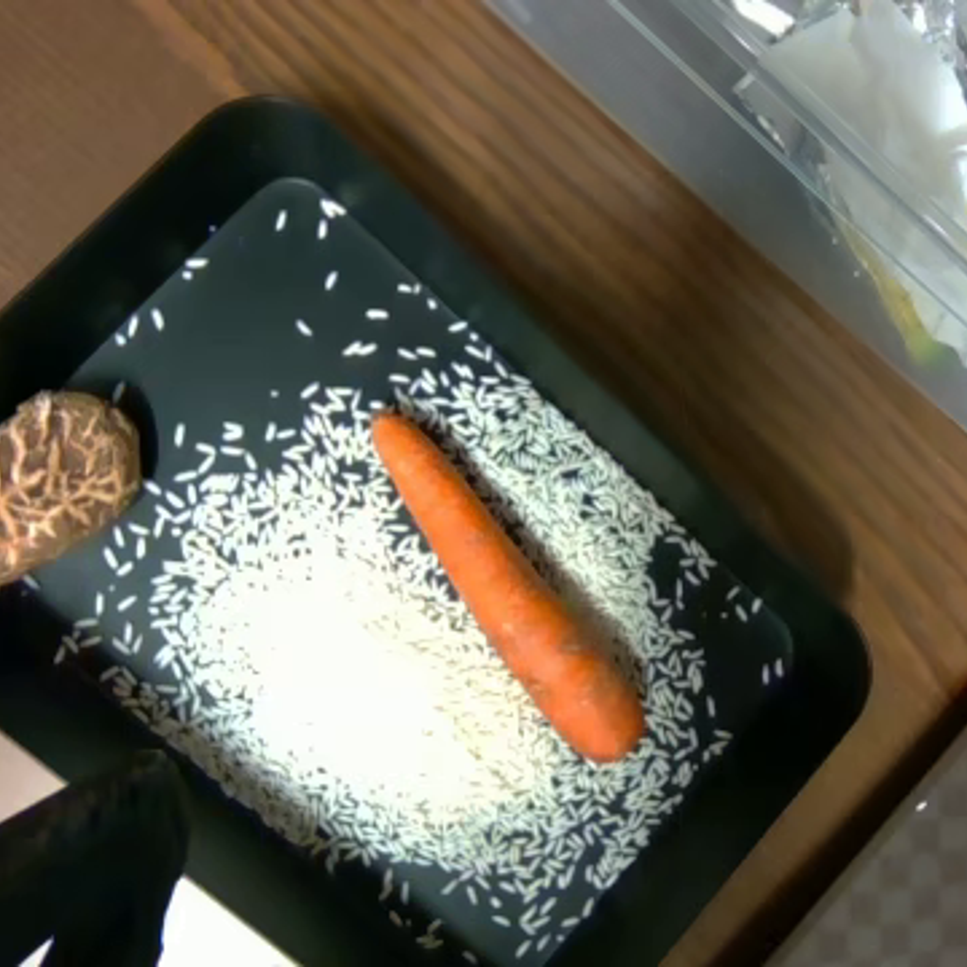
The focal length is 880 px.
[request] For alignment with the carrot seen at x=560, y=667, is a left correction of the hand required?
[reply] yes
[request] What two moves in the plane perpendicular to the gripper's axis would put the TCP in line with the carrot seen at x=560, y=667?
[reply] left 1.1 cm; down 10.1 cm
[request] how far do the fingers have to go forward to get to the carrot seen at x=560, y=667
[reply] approx. 15.3 cm
